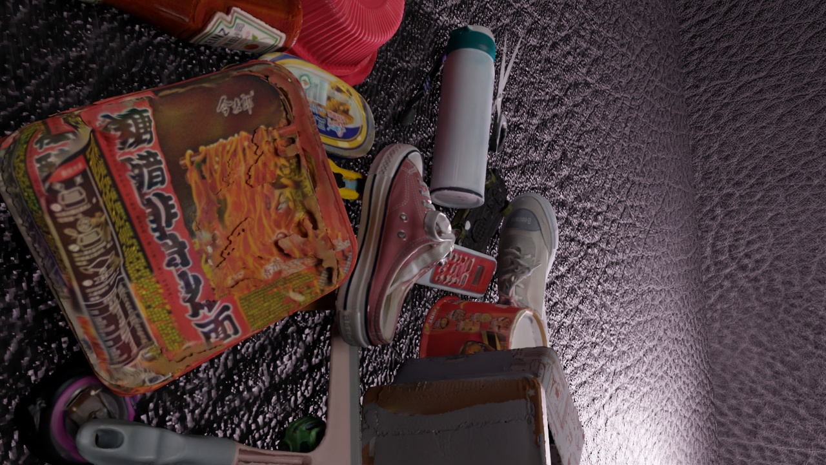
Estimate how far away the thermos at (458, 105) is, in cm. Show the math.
Edges: (472, 25), (456, 208)
Physical size across the line of sight ≈ 22.4 cm
Apparent size = √((472 - 456)² + (208 - 25)²) = 184 px
Focal length ≈ 590 px
Depth = focal length × physical size / apparent size = 590 × 22.4 / 184 = 71.8 cm
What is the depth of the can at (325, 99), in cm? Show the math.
Edges: (280, 52), (357, 158)
Physical size across the line of sight ≈ 11.2 cm
Apparent size = √((357 - 280)² + (158 - 52)²) = 131 px
Depth = focal length × physical size / apparent size = 590 × 11.2 / 131 = 50.4 cm
